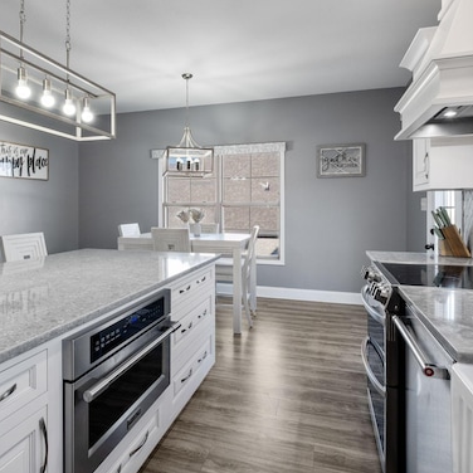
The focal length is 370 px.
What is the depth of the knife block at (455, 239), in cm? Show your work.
Edge pixels: (453, 224), (453, 257)
True size ≈ 21.5 cm
Size in the image = 257 − 224 = 33 px
Distance = focal length × true size / size in the image = 370 × 21.5 / 33 = 241.1 cm
